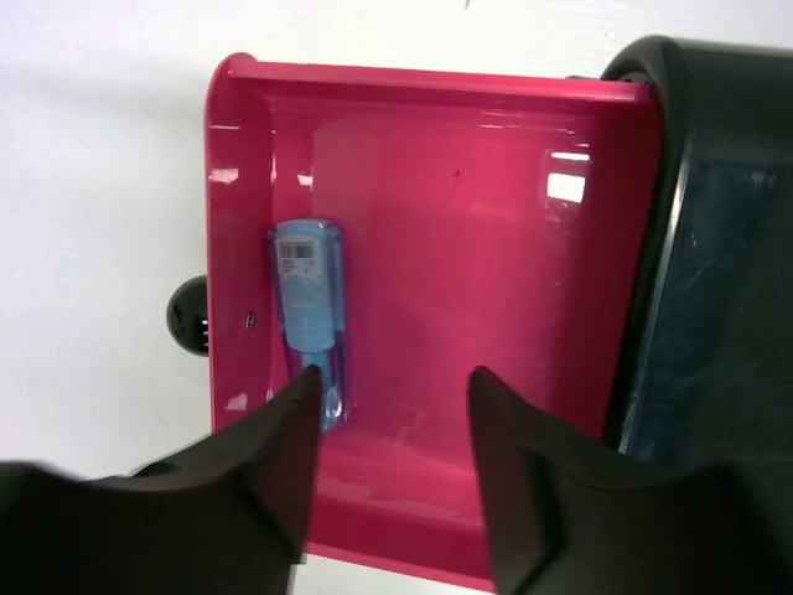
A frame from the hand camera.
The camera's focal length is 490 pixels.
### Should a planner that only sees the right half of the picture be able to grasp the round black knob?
no

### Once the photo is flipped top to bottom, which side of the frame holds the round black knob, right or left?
left

